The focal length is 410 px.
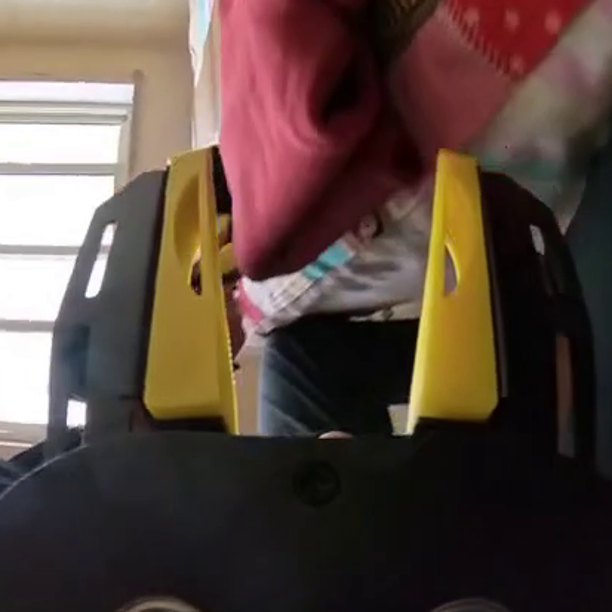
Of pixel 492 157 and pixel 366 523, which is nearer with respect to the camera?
pixel 366 523

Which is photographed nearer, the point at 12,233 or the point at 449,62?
the point at 449,62

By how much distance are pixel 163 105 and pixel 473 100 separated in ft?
7.461

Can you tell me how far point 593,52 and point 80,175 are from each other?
249.4 centimetres

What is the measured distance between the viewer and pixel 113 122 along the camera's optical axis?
7.094 feet

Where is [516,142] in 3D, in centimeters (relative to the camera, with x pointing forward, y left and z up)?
(24.3, -14.4, 10.2)

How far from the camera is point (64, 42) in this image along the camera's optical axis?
6.349ft

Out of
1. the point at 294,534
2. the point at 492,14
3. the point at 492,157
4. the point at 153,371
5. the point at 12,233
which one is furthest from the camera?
the point at 12,233

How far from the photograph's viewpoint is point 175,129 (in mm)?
2062

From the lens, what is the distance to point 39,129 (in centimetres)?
207.7

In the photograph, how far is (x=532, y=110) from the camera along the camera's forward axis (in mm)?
209

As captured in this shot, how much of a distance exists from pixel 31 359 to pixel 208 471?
2.390m

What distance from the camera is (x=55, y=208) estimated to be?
206.3 centimetres

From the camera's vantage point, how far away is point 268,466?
0.185 feet

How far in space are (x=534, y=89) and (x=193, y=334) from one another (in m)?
0.228

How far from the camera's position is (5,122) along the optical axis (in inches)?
79.23

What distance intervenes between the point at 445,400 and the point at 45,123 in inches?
110.07

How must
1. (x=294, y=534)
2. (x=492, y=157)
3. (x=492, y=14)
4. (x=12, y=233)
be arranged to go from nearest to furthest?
(x=294, y=534) → (x=492, y=14) → (x=492, y=157) → (x=12, y=233)

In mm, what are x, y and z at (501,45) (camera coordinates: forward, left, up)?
(181, -111, 136)

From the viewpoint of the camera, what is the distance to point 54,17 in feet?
5.716

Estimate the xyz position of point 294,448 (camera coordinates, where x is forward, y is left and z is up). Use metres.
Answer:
(0.058, 0.002, -0.020)

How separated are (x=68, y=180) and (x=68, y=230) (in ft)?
0.997

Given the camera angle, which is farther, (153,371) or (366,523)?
(153,371)
